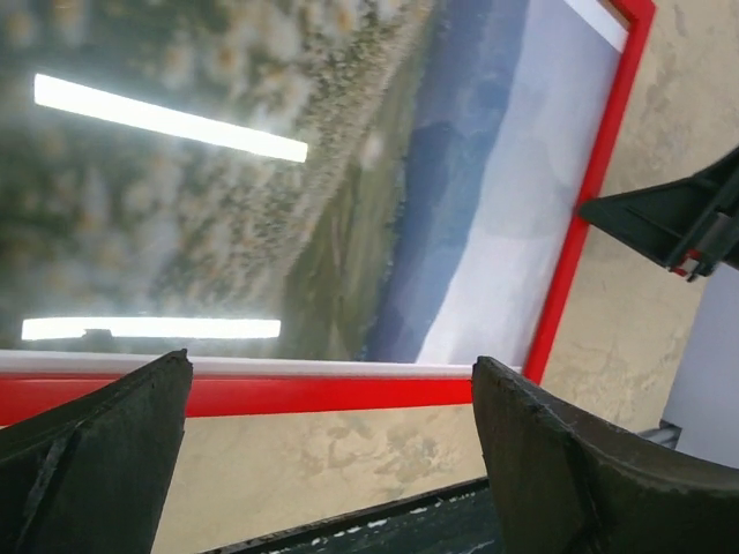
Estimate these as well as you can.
In this picture, how far from the camera is the point at column 86, row 443? In centimeters, please. Reply in plain English. In camera coordinates, the point at column 86, row 443 has a depth of 8.6 cm.
What's the camera's distance to the point at column 590, row 328? In centimeters, please. Reply in plain English. The point at column 590, row 328 appears at a camera distance of 50.4 cm.
How far does the point at column 125, row 59 lie from the point of view of this shot? In centimeters, please. Reply in plain English. The camera is separated from the point at column 125, row 59 by 20.0 cm.
distance camera the point at column 348, row 296
In centimeters, please. Reply in plain English. Measured from the camera, the point at column 348, row 296 is 29.7 cm away.
Is the point at column 658, row 211 nearer the camera than the point at column 367, row 395 is? True or false? False.
Could you estimate how far the point at column 322, row 420 is from the camera? In centimeters, please. Reply in plain English. The z-distance from the camera to the point at column 322, row 420 is 31.5 cm.
Using depth, how far is the point at column 322, row 420 from the point at column 348, row 296? In centimeters, please. Reply in plain English. Going straight from the point at column 322, row 420 to the point at column 348, row 296 covers 8.4 cm.
